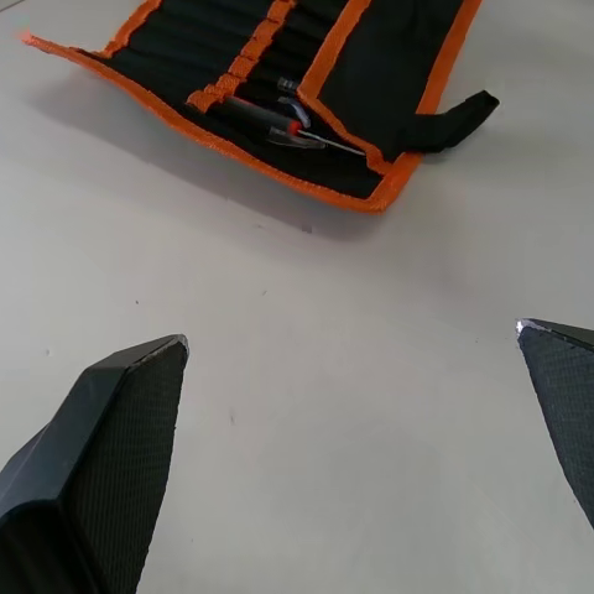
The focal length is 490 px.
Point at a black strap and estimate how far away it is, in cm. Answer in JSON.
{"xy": [437, 133], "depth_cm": 22.7}
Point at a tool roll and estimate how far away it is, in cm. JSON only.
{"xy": [313, 92], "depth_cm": 22.7}
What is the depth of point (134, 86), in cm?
20.9
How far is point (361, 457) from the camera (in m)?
0.15
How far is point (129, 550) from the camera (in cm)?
6.9
